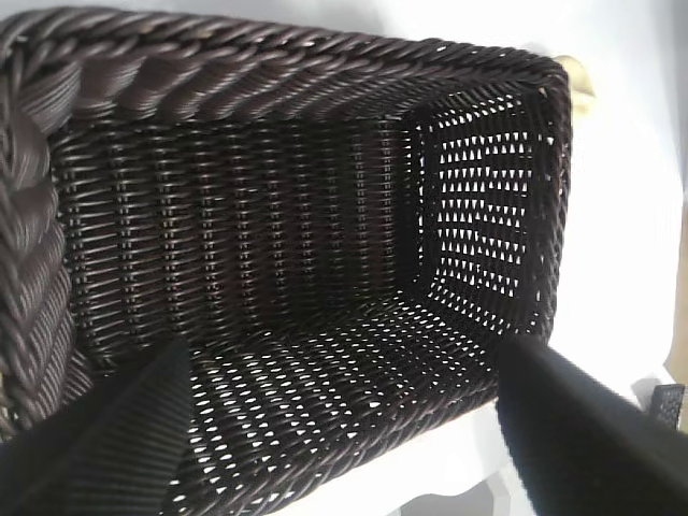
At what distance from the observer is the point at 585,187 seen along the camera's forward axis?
0.52m

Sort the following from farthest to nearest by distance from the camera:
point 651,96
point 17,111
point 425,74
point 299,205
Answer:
point 651,96 > point 299,205 > point 425,74 > point 17,111

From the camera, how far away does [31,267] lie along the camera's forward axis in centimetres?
17.8

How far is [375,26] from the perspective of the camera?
0.35 m

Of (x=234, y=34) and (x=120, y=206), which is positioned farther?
(x=120, y=206)

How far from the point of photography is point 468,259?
1.178 feet

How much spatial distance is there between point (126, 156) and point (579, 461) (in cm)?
24.0

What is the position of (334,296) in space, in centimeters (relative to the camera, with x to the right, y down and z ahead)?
(-1.0, 3.4, 35.2)

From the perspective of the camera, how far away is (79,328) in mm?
262

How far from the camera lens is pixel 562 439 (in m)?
0.10

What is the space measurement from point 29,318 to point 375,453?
15.5 cm

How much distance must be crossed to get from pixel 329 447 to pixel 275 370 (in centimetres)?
6.2

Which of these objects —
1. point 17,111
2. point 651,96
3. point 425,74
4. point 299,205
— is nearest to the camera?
point 17,111

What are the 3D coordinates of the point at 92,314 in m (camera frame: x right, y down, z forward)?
(-0.123, 0.034, 0.267)

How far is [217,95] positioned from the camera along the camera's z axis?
238 millimetres

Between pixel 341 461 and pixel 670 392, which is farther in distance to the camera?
pixel 670 392

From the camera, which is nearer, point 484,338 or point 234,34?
point 234,34

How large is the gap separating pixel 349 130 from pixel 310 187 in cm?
4.4

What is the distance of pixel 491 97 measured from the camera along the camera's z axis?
1.012ft

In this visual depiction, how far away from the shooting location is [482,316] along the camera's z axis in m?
0.35

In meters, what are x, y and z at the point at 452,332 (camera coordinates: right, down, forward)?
(0.064, 0.056, 0.349)

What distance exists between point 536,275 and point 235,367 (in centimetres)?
17.6

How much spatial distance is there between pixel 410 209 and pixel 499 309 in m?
0.09
